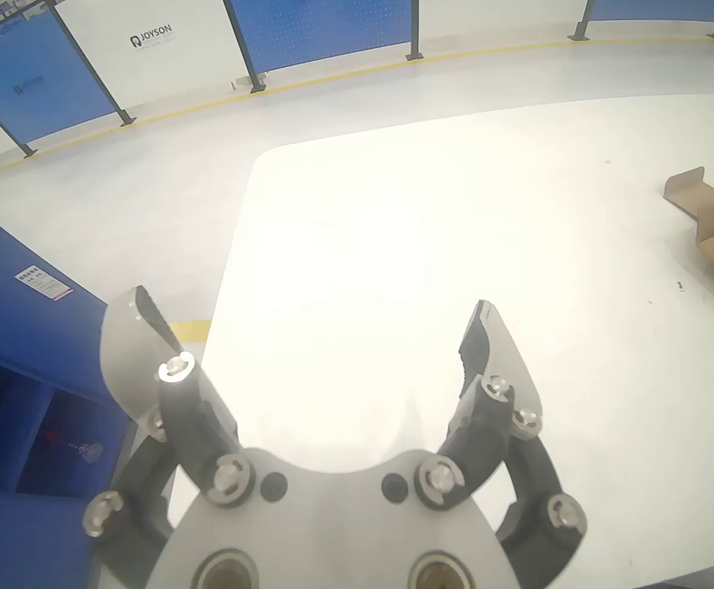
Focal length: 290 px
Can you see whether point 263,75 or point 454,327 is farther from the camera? point 263,75
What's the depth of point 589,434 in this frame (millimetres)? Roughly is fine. ~211 millimeters
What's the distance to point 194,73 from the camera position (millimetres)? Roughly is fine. ~2350 millimeters
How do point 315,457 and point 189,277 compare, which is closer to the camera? point 315,457
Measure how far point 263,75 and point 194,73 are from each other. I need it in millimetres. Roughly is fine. ~624 millimeters
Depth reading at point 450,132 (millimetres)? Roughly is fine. ~465 millimeters
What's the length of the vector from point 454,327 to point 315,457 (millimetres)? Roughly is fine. ~167 millimeters
